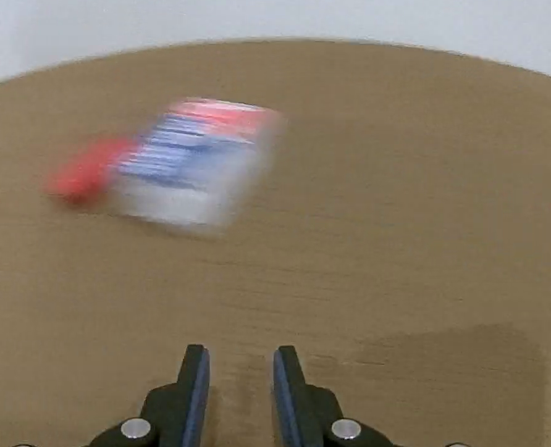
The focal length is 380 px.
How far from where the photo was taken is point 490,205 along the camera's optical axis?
0.24m

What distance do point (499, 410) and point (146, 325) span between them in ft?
0.62

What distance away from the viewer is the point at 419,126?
300 mm

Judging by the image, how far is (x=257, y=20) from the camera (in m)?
0.41

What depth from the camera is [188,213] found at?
0.21 meters

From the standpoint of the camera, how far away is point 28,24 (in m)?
0.40

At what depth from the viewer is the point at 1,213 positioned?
244 mm

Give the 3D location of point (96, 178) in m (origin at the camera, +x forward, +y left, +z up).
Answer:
(0.243, 0.124, 0.033)

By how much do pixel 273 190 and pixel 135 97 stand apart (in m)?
0.19

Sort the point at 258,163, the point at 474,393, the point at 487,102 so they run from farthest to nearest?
the point at 487,102 → the point at 258,163 → the point at 474,393

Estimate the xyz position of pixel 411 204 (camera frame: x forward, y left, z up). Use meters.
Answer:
(0.241, -0.090, 0.013)

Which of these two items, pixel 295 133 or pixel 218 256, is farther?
pixel 295 133

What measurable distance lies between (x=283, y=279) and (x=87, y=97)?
0.986ft

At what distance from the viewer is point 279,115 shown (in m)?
0.31

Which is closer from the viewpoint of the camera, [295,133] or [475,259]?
[475,259]

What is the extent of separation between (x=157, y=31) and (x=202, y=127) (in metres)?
0.28

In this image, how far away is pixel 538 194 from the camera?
24.9 cm

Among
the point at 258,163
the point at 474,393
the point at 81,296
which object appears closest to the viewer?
the point at 474,393

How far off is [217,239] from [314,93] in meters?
0.18

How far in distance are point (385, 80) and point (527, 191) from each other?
0.18 metres

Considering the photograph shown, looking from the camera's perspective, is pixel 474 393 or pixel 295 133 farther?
pixel 295 133

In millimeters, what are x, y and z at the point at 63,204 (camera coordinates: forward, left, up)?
(247, 154, 16)

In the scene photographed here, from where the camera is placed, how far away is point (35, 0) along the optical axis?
37.1 centimetres
